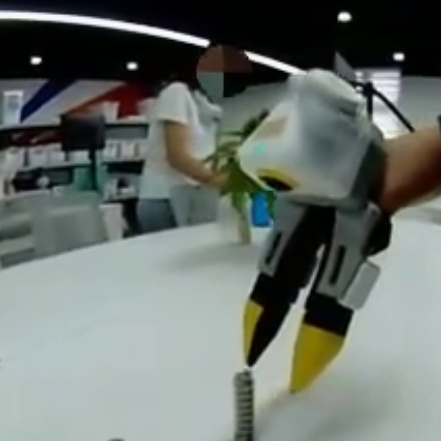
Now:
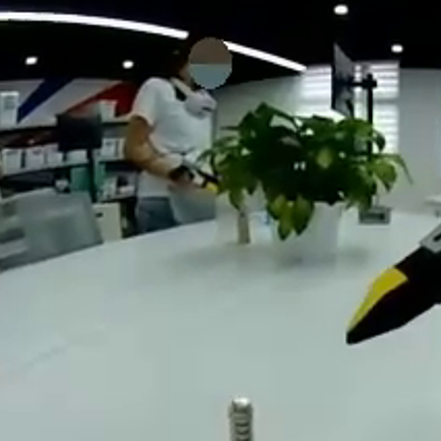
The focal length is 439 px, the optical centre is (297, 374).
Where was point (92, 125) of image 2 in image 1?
[95, 126]
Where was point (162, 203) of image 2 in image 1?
[163, 205]
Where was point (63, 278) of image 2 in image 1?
[71, 272]
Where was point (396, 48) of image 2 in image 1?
[398, 56]
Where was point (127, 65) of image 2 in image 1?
[131, 67]
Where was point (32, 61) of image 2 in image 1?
[36, 60]
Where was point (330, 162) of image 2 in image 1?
hidden
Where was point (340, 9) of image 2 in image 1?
[343, 16]
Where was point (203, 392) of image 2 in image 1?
[209, 370]
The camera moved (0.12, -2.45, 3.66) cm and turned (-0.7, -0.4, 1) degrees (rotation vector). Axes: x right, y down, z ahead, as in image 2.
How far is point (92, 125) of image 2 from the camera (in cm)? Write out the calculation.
Same point in image 1: (95, 126)
Lens distortion: too large to triangulate
Depth by eye ≈ 330.5 cm
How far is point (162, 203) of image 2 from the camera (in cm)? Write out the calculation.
Same point in image 1: (163, 205)
Lens distortion: too large to triangulate
Depth by eye ≈ 147.4 cm
